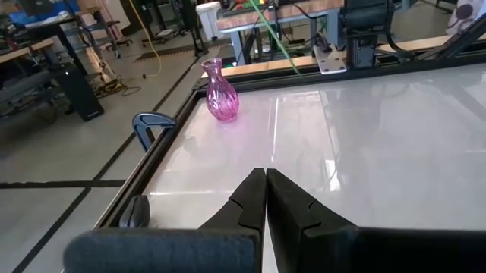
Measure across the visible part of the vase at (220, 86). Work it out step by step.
True size ≈ 11.3 cm
Edge pixels: (217, 57), (224, 121)
Size in pixels = sqrt((224 - 217)^2 + (121 - 57)^2) = 64 px
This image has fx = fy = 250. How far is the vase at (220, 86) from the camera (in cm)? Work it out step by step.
Distance from the camera = focal length * true size / size in pixels = 250 * 11.3 / 64 = 44.1 cm
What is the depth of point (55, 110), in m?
3.336
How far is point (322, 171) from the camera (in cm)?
31.9
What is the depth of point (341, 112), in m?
0.415
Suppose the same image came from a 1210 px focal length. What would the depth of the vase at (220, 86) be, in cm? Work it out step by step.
Distance from the camera = focal length * true size / size in pixels = 1210 * 11.3 / 64 = 213.6 cm
